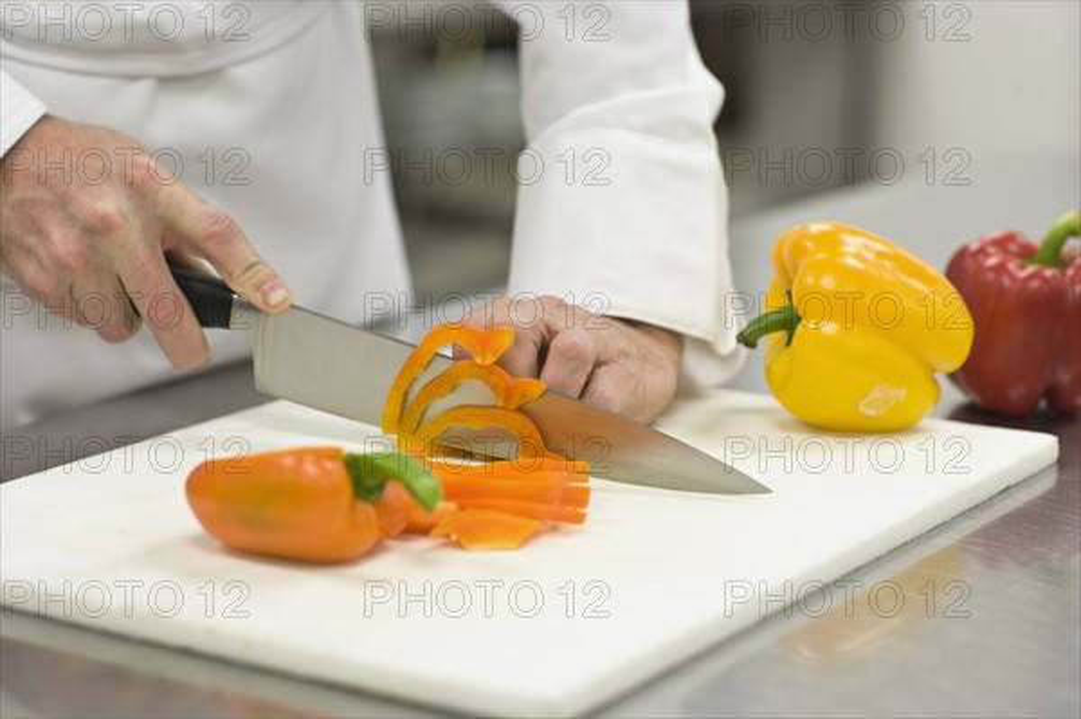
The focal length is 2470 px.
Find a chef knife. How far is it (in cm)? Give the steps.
Pixel: (377, 359)
Edges: (177, 283), (766, 489)
Span in the image = √((766 - 177)² + (489 - 283)²) = 624 px
Actual span ≈ 27.7 cm
Distance = focal length × actual span / span in the image = 2470 × 27.7 / 624 = 109.6 cm
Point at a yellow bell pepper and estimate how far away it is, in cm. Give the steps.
Pixel: (856, 330)
Edges: (773, 260), (937, 397)
Span in the image = √((937 - 773)² + (397 - 260)²) = 214 px
Actual span ≈ 9.7 cm
Distance = focal length × actual span / span in the image = 2470 × 9.7 / 214 = 112.0 cm
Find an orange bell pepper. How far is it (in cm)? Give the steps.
Pixel: (307, 501)
Edges: (190, 505), (440, 496)
Span in the image = √((440 - 190)² + (505 - 496)²) = 250 px
Actual span ≈ 9.5 cm
Distance = focal length × actual span / span in the image = 2470 × 9.5 / 250 = 93.9 cm
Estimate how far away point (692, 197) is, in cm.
122.8
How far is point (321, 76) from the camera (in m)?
1.34
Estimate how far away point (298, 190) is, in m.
1.33
